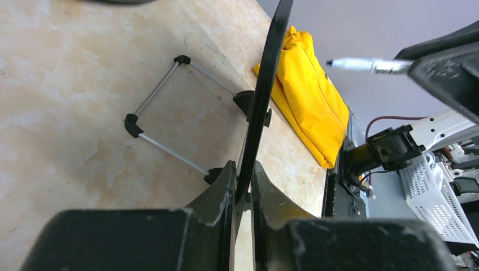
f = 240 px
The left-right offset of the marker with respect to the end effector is 8.4 centimeters right.
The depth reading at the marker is 16.3 centimeters.
